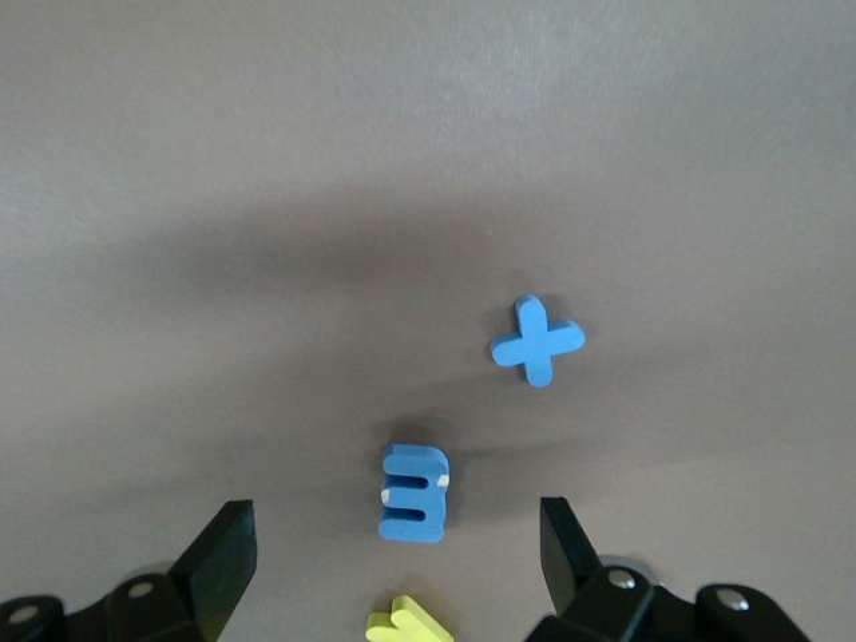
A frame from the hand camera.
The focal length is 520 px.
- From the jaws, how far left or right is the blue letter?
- Right: 0.6 cm
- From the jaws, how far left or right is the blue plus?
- Right: 4.4 cm
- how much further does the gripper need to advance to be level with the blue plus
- 0.9 cm
